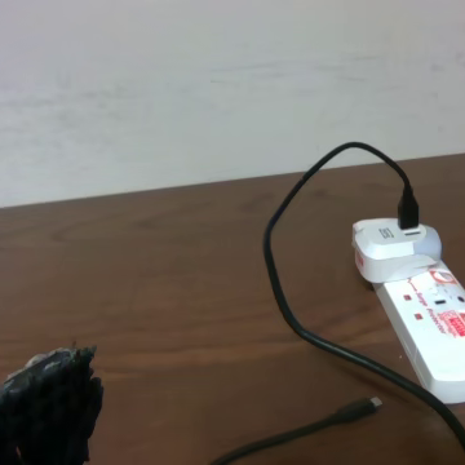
Please find the distance between the white adapter near (x=389, y=246) and the gripper's fingertips. No need to be exact.
My estimate: 26 centimetres.
Give the lateral move that would center the gripper on the white socket near (x=447, y=322). No need to be exact.
Close to 11 centimetres right.
After a 10 centimetres push forward along its pointing axis, is the end effector still shy of the white socket near (x=447, y=322)? True or false?
True
